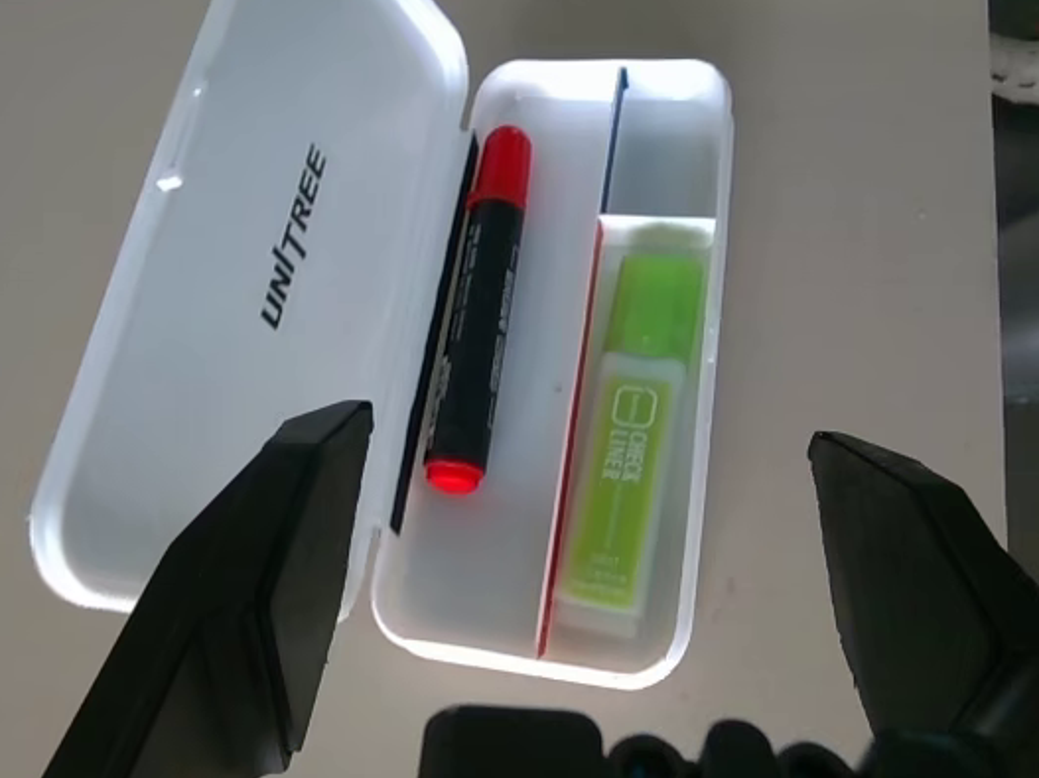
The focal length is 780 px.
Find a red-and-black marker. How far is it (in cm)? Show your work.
Position in the image: (466, 383)
Edge pixels: (453, 306), (508, 314)
Apparent size = √((508 - 453)² + (314 - 306)²) = 56 px
Real size ≈ 1.7 cm
Depth = focal length × real size / apparent size = 780 × 1.7 / 56 = 23.7 cm
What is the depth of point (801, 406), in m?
0.226
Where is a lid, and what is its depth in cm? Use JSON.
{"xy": [273, 288], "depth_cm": 20.2}
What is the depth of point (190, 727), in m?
0.074
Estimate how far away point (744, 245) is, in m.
0.249
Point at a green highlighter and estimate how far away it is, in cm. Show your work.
Position in the image: (653, 322)
Edge pixels: (594, 631), (665, 255)
Apparent size = √((665 - 594)² + (631 - 255)²) = 383 px
Real size ≈ 11.1 cm
Depth = focal length × real size / apparent size = 780 × 11.1 / 383 = 22.6 cm
